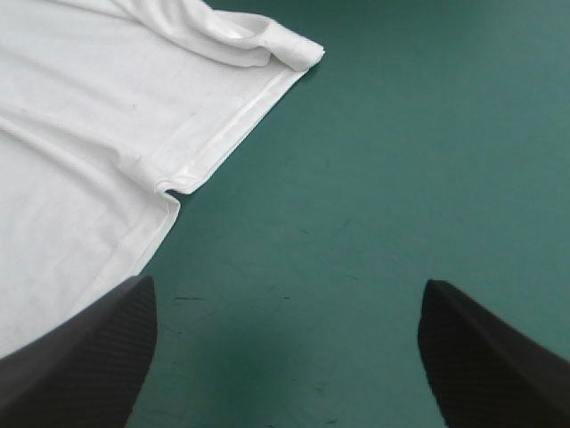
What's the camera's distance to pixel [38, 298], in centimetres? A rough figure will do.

About 33 cm from the camera.

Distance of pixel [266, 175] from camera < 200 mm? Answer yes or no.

no

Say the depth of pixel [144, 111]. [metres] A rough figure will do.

Pixel [144, 111] sits about 0.38 m away.

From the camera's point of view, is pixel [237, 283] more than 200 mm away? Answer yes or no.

yes

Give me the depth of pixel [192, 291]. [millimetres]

The depth is 341 mm.

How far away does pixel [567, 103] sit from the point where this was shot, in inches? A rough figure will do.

Pixel [567, 103] sits about 17 in away.

